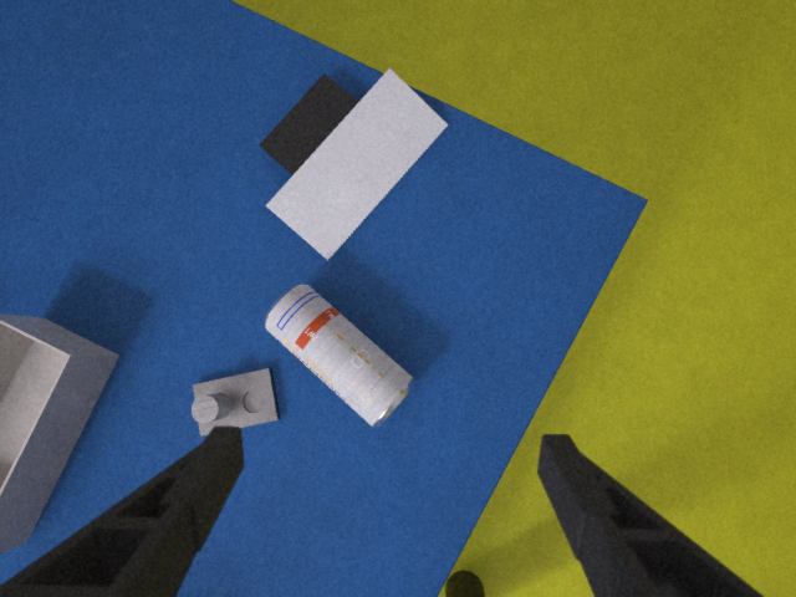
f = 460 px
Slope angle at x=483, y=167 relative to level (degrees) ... 0
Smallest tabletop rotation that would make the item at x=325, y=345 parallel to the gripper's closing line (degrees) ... 40
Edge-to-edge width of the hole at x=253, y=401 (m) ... 0.02
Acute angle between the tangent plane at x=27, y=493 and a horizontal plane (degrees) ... 90
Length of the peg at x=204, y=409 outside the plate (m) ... 0.03
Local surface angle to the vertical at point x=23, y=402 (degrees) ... 90
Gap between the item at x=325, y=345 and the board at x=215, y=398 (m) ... 0.03
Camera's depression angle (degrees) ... 81
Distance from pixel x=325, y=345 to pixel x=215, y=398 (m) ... 0.11
